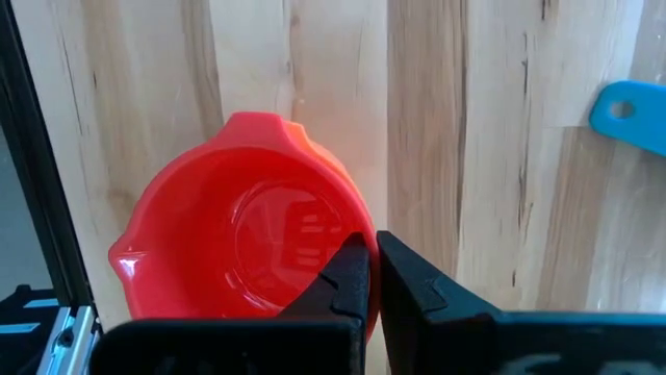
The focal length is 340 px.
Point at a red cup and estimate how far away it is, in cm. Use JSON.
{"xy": [251, 208], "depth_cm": 13.4}
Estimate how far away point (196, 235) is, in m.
0.12
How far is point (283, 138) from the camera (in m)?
0.10
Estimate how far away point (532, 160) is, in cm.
19.4
